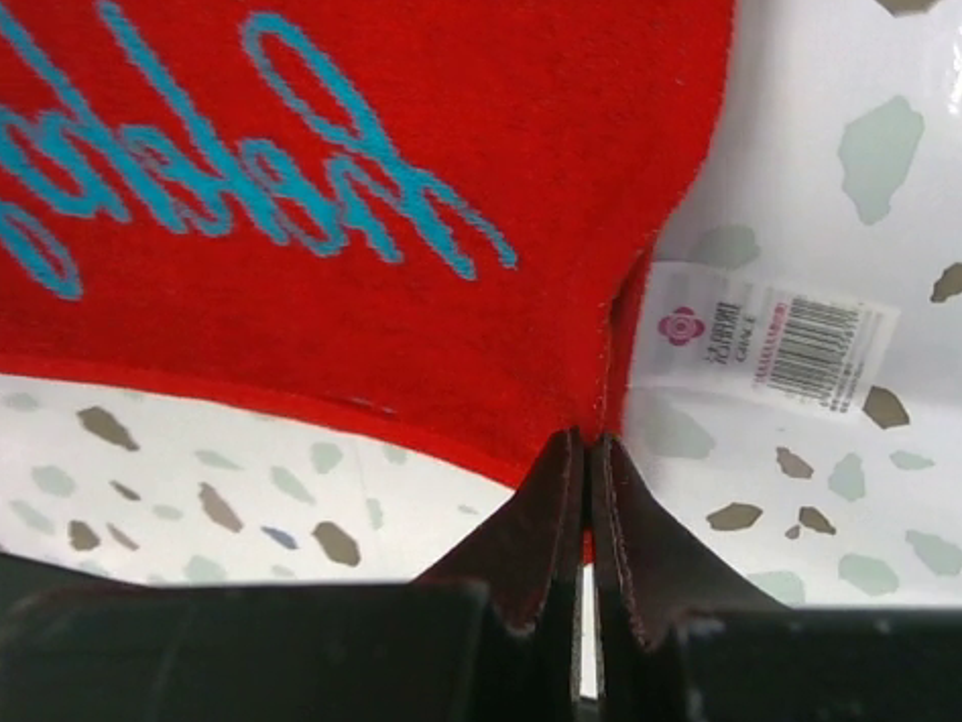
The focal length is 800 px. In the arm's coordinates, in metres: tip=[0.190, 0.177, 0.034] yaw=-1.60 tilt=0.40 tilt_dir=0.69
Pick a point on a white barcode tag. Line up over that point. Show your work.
White barcode tag: pixel (716, 332)
Where the gripper would land: (622, 376)
Error right in the picture ≈ 0.019 m
Error up in the picture ≈ 0.011 m
Picture right, in the arm's axes = (cos(yaw), sin(yaw)) = (cos(-1.60), sin(-1.60)) = (-0.029, -1.000)
Picture up, in the arm's axes = (-sin(yaw), cos(yaw)) = (1.000, -0.029)
Move = error right * picture right + error up * picture up = 0.019 * (-0.029, -1.000) + 0.011 * (1.000, -0.029) = (0.010, -0.019) m
Target = tip + move = (0.190, 0.177) + (0.010, -0.019) = (0.200, 0.158) m
Distance to move = sqrt(0.010^2 + (-0.019)^2) = 0.021 m
Already lined up (within 0.02 m)? 0.021 >= 0.02, so no
